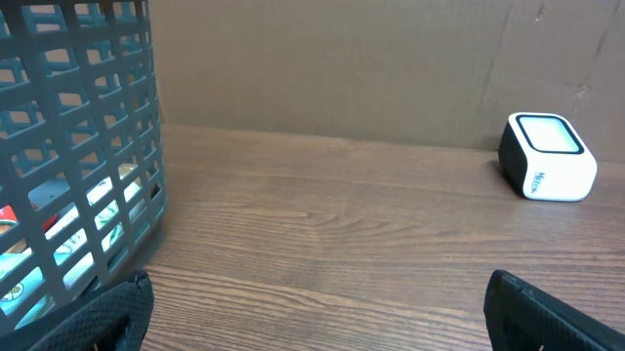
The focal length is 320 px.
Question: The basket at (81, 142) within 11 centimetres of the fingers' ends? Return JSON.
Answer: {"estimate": false}

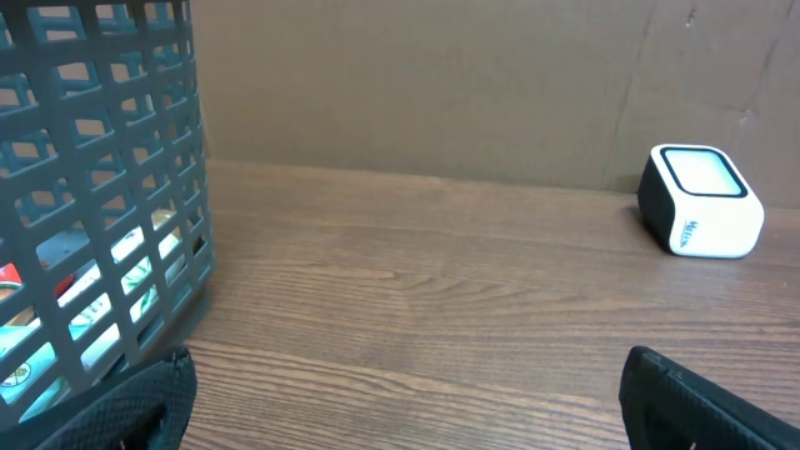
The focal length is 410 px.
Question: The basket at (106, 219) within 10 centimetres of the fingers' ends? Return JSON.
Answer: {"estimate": false}

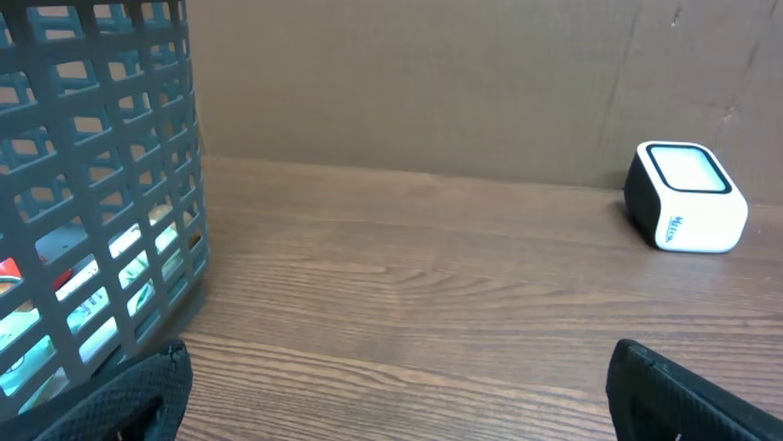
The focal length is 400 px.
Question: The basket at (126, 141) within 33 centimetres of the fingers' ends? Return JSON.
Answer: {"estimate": true}

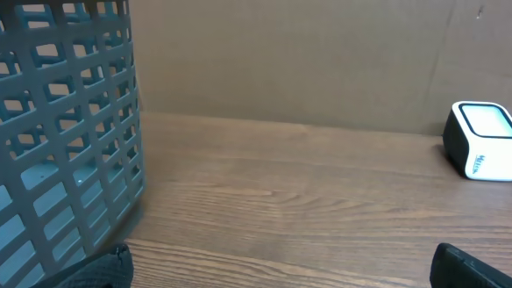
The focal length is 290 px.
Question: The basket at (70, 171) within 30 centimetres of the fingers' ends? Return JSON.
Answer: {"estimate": true}

